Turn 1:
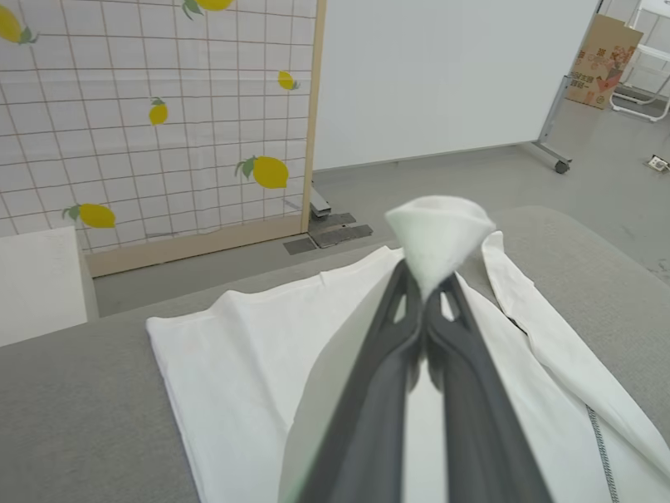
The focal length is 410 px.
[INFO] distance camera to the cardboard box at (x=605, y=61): 218 cm
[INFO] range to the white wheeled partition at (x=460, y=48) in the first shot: 116 cm
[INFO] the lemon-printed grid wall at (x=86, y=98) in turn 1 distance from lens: 72 cm
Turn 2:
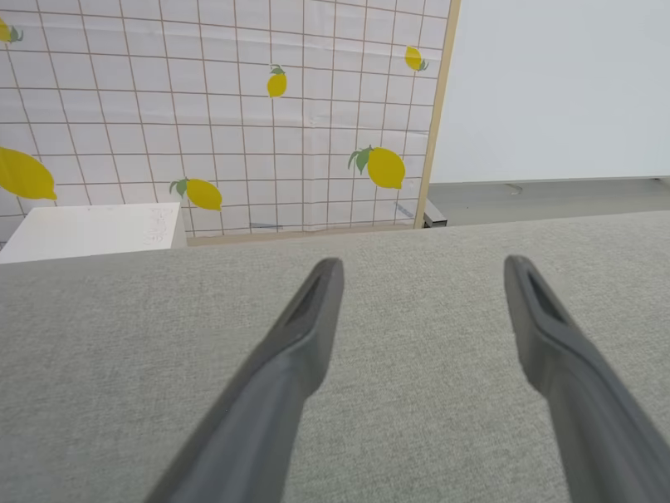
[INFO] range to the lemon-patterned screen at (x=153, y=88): 66 cm
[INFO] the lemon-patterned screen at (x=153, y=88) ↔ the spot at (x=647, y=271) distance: 69 cm
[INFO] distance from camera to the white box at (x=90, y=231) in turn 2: 69 cm
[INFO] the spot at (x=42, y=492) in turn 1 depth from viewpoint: 31 cm
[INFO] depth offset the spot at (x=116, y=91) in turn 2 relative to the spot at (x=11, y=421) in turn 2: 48 cm
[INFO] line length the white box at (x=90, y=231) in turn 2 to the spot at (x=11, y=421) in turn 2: 58 cm
